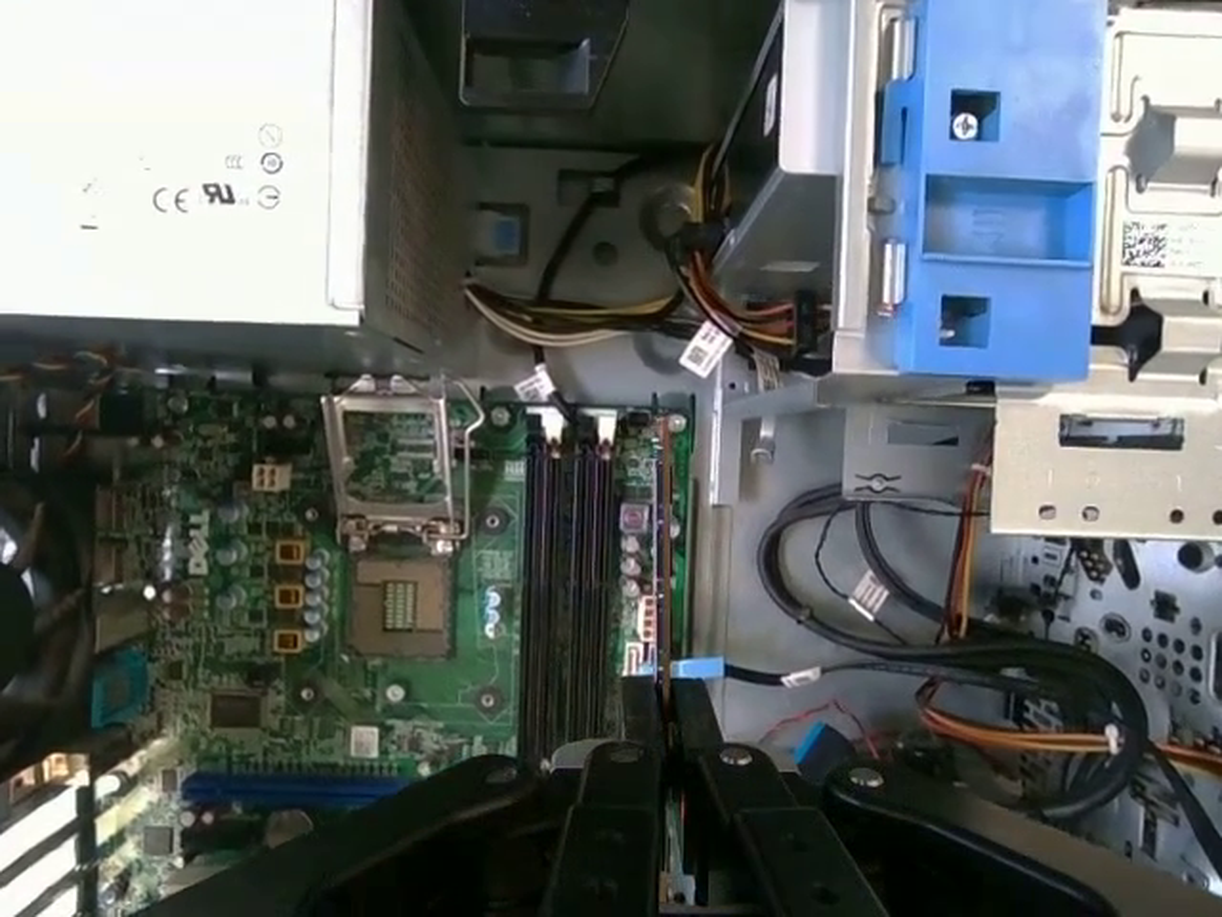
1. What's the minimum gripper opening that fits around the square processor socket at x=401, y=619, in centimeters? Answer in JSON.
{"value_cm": 4.1}
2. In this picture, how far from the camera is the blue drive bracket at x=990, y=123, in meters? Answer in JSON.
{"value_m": 0.160}
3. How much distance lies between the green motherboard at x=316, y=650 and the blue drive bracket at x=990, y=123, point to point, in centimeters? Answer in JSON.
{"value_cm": 29.4}
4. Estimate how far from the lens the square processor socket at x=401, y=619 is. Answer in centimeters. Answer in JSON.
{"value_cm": 31.1}
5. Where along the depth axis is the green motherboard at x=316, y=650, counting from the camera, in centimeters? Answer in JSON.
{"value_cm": 31.1}
